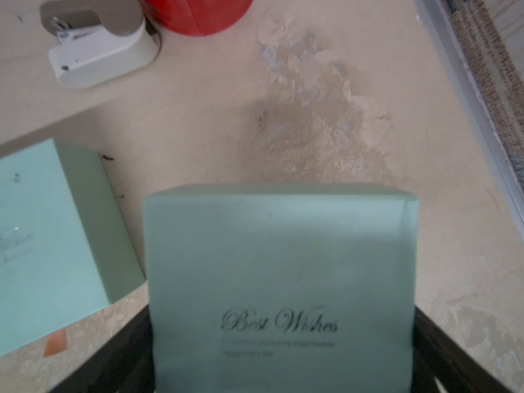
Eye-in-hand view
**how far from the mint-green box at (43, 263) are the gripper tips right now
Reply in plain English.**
12.6 cm in a straight line.

